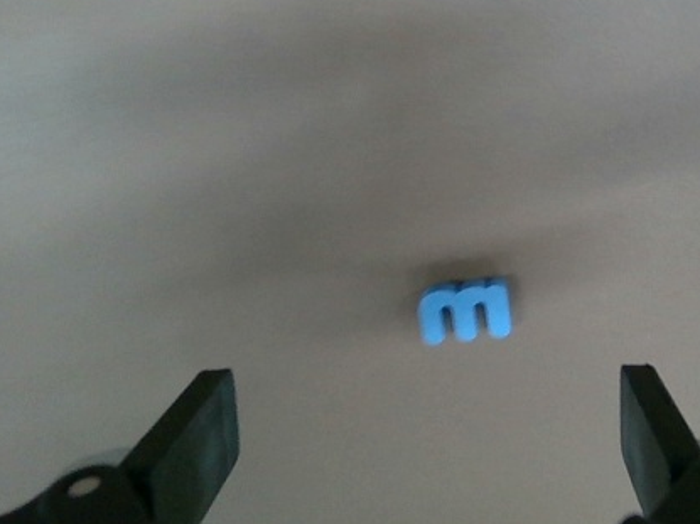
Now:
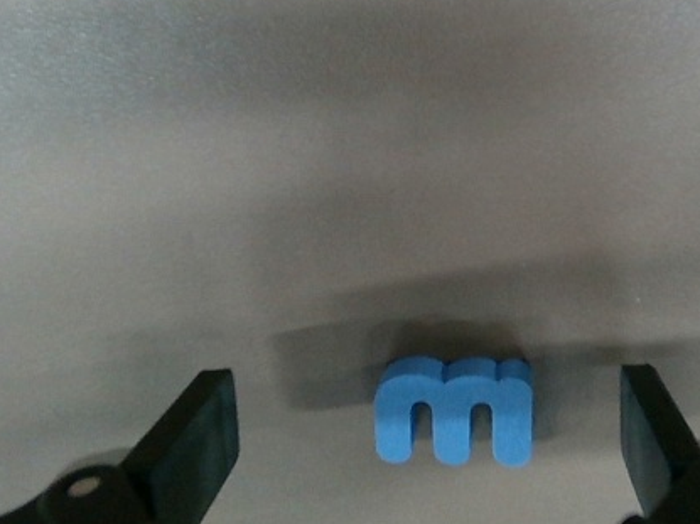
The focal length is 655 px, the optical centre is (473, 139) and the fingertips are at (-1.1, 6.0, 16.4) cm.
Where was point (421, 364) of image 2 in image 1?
[443, 286]
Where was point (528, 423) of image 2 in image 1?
[507, 309]
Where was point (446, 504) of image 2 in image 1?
[466, 364]
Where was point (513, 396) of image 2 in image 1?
[497, 295]
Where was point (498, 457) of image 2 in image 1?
[492, 332]
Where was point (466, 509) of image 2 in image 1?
[478, 365]
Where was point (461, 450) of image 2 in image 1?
[471, 331]
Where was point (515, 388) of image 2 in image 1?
[497, 290]
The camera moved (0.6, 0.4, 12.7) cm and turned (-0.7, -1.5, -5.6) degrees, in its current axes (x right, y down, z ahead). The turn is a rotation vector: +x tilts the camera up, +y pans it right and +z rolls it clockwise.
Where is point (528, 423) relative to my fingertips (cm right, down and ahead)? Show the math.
Match in image 1: (507, 309)
Lens distortion: small
Corrected for the turn = (507, 309) rotated by (0.7, 1.5, 5.6) degrees = (508, 304)
Parallax in y = 304 - 423 = -119 px
Pixels from centre = 304 - 139 = 165 px
Depth = (focal length × move down - pixels from centre × move ahead) / parallax = (655 × 0.4 - 165 × 12.7) / (-119) = (262 - 2095.5) / (-119) = -1833.5 / (-119) = 15.4 cm
Right of the camera = (x - centre x) × depth / focal length = (528 - 473) × 15.4 / 655 = 1.3 cm
Down from the camera = (y - centre y) × depth / focal length = (423 - 139) × 15.4 / 655 = 6.7 cm
Offset = (right, down, depth) - fingertips = (1.3, 6.7, 15.4) - (-1.1, 6.0, 16.4) = (2.4, 0.7, -1.0) cm
Between the fingers? maybe
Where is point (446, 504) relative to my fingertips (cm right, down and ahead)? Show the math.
Match in image 1: (466, 364)
Lens distortion: small
Corrected for the turn = (466, 364) rotated by (0.7, 1.5, 5.6) degrees = (462, 354)
Parallax in y = 354 - 504 = -150 px
Pixels from centre = 354 - 139 = 215 px
Depth = (focal length × move down - pixels from centre × move ahead) / parallax = (655 × 0.4 - 215 × 12.7) / (-150) = (262 - 2730.5) / (-150) = -2468.5 / (-150) = 16.5 cm
Right of the camera = (x - centre x) × depth / focal length = (446 - 473) × 16.5 / 655 = -0.7 cm
Down from the camera = (y - centre y) × depth / focal length = (504 - 139) × 16.5 / 655 = 9.2 cm
Offset = (right, down, depth) - fingertips = (-0.7, 9.2, 16.5) - (-1.1, 6.0, 16.4) = (0.4, 3.2, 0.1) cm
Between the fingers? no
